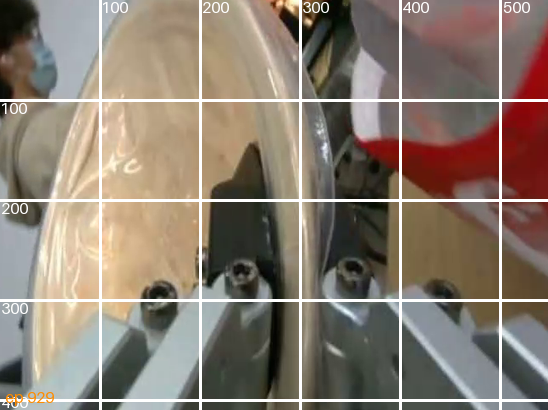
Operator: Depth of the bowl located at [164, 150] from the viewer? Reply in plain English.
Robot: It's roughly 197 millimetres from the lens.
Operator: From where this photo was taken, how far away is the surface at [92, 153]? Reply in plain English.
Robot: Maybe 213 millimetres.
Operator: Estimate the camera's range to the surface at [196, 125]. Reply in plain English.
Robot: The depth is 184 millimetres.
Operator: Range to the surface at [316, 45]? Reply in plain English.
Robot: The depth is 1607 millimetres.
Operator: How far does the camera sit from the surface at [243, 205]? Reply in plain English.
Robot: Somewhere near 121 millimetres.
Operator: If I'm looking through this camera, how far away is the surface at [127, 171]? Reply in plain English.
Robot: Its depth is about 207 millimetres.
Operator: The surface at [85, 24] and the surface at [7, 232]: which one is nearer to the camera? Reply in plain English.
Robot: The surface at [7, 232] sits closer.
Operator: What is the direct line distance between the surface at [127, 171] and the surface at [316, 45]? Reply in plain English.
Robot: roughly 1491 millimetres
